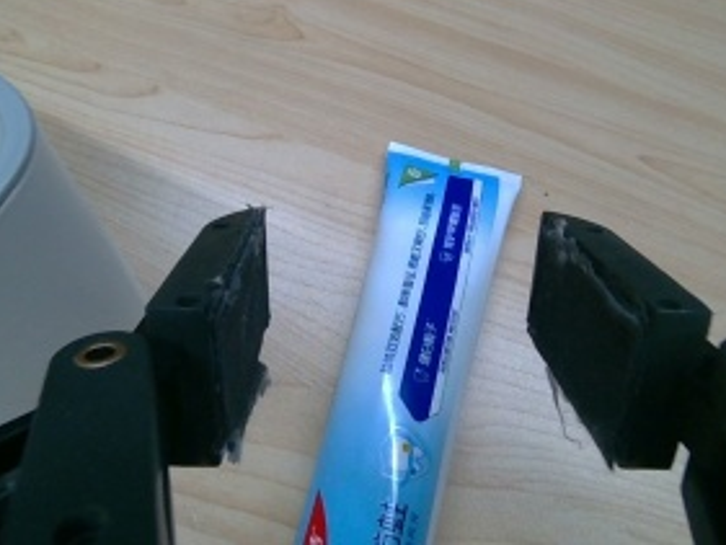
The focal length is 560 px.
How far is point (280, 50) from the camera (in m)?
0.280
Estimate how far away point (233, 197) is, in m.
0.238
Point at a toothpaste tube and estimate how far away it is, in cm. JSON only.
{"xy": [381, 473], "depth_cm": 15.8}
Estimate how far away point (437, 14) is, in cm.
29.7
